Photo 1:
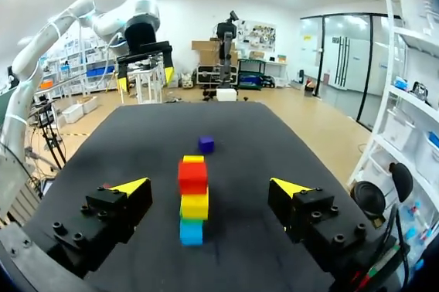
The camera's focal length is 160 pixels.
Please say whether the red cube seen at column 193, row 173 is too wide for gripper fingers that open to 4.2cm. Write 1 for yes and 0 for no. 0
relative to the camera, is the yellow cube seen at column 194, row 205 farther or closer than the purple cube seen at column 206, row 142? closer
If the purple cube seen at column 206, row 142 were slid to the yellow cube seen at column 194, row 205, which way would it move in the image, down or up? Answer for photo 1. down
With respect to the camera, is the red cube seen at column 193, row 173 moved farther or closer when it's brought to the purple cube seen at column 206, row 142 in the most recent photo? farther
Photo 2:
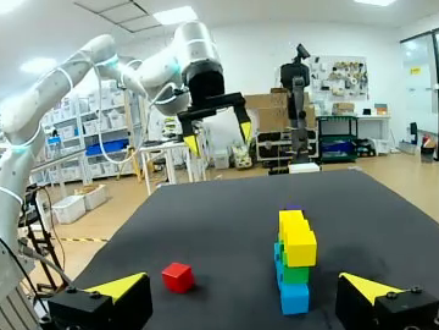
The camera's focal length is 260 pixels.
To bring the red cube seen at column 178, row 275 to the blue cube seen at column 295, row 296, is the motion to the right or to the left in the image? right
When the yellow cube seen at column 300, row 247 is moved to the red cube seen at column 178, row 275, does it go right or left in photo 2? left
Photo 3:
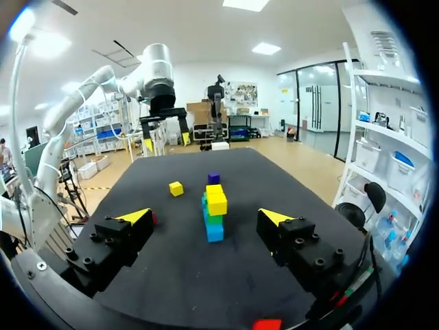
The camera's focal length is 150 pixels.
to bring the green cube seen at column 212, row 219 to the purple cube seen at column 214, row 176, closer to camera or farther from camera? farther
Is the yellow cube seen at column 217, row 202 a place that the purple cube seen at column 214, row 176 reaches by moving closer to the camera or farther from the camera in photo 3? closer
